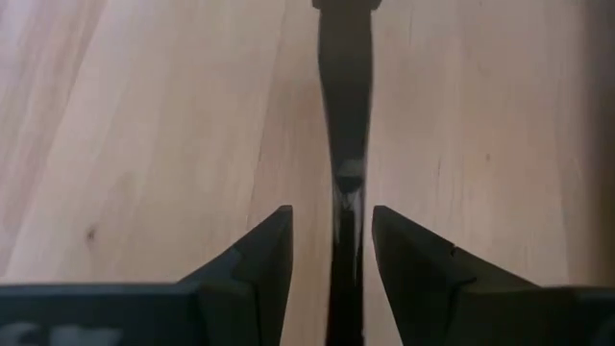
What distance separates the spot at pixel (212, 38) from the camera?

Maybe 0.161 m.

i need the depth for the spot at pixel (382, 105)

It's about 0.152 m away.

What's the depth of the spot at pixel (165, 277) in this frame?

Around 0.129 m.

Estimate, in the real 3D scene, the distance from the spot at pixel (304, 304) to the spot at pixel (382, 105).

Approximately 0.098 m.

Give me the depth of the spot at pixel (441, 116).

I'd say 0.151 m.

